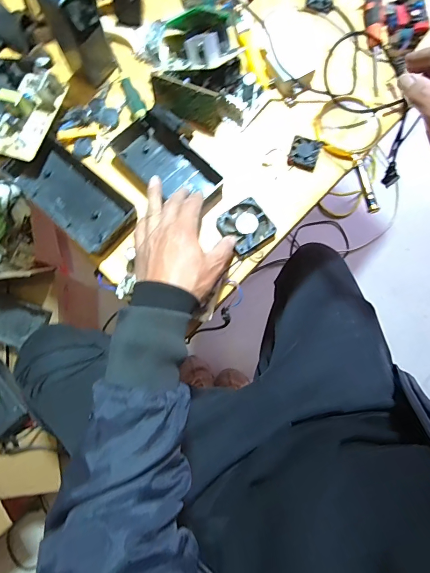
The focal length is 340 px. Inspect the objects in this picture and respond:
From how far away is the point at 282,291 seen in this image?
0.700 metres

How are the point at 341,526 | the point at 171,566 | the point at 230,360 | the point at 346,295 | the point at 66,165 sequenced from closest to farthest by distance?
1. the point at 171,566
2. the point at 341,526
3. the point at 66,165
4. the point at 346,295
5. the point at 230,360

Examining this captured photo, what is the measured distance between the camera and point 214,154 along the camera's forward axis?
1.546ft

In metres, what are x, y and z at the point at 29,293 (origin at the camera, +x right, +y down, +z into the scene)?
(-0.411, 0.014, 0.732)

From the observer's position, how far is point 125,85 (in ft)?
1.550

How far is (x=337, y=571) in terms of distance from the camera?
271 mm

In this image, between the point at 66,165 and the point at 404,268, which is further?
the point at 404,268

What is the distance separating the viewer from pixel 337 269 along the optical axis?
2.224ft

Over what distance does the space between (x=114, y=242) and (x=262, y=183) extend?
0.720 ft

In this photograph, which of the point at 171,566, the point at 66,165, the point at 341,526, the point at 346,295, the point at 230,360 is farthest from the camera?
the point at 230,360

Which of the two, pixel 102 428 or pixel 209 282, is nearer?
pixel 102 428

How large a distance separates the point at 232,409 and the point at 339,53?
1.783 feet

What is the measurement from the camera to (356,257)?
103.2cm

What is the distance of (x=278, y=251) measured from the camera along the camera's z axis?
1027 mm

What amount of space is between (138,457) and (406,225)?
972 mm

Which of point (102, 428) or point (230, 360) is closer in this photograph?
point (102, 428)

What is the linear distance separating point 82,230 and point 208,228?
0.549 feet

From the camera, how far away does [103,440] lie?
28.2 centimetres

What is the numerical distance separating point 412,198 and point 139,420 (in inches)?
38.55

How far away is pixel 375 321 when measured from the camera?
0.606 meters

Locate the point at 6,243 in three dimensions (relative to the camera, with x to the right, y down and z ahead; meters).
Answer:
(-0.595, -0.125, 0.932)

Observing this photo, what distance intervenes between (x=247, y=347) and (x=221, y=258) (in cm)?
60.4

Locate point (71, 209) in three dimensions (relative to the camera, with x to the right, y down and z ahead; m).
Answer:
(-0.196, -0.106, 0.447)
